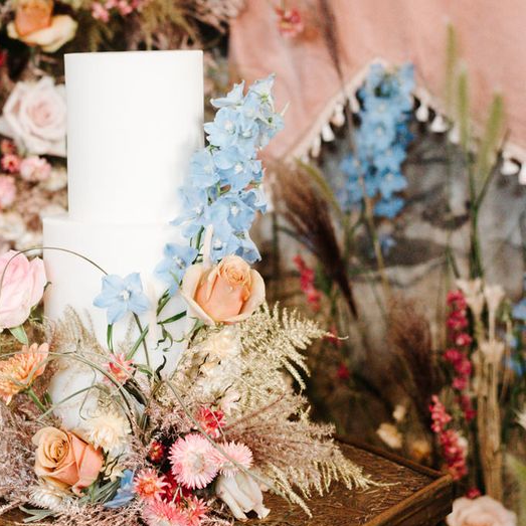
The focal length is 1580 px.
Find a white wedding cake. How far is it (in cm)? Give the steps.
Location: (122, 181)
Endpoints: (82, 386), (146, 51)
Span in pixels = sqrt((146 - 82)^2 + (386 - 51)^2) = 341 px
Physical span: about 35.1 cm
Distance from the camera = focal length * physical span / span in pixels = 1580 * 35.1 / 341 = 162.6 cm
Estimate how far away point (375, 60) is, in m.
2.175
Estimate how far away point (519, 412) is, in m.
2.151
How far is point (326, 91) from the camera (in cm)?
220.8
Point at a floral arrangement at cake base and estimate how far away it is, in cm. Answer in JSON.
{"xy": [130, 382], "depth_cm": 160.4}
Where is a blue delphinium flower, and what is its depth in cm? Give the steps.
Location: (228, 177)
Endpoints: (176, 290), (258, 80)
Span in pixels = sqrt((258 - 176)^2 + (290 - 80)^2) = 225 px
Physical span: about 22.5 cm
Distance from the camera = focal length * physical span / span in pixels = 1580 * 22.5 / 225 = 158.0 cm
